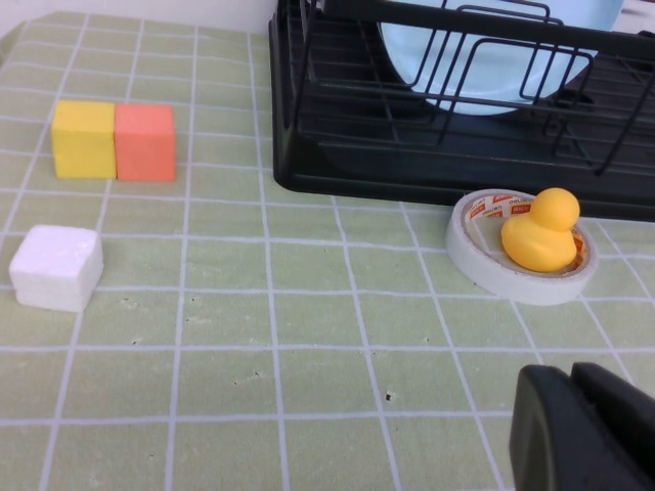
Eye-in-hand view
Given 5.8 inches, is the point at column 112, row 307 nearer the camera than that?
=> no
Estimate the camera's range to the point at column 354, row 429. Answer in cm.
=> 30.5 centimetres
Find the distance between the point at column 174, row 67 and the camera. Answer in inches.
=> 22.8 inches
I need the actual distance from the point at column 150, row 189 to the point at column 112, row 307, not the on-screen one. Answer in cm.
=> 11.4 centimetres
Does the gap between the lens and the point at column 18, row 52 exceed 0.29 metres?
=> yes
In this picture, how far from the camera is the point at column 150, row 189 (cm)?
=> 42.7 centimetres
